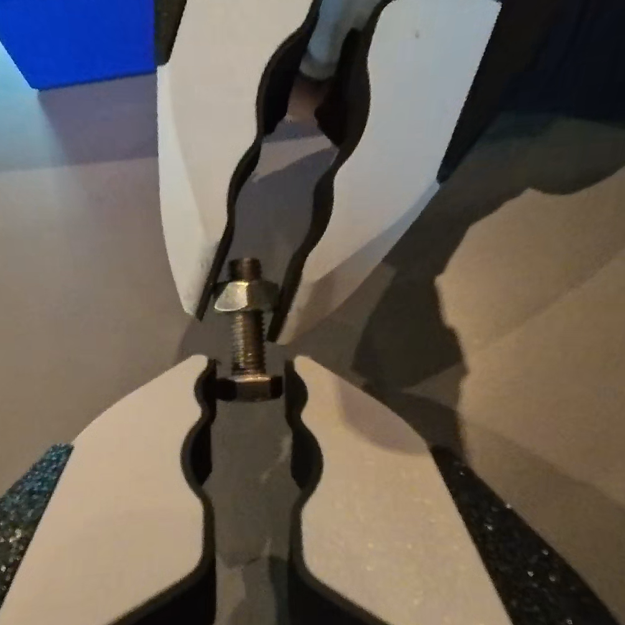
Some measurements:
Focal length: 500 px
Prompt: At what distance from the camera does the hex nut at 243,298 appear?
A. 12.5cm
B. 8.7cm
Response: A.

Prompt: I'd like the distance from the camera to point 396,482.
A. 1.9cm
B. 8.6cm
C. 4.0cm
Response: B.

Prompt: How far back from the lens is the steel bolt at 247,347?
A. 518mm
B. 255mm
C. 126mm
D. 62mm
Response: C.

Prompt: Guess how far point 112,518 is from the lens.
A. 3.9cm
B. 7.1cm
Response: B.

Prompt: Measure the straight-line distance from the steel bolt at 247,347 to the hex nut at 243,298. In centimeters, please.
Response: 1.2cm

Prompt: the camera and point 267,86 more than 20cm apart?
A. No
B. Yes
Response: A.

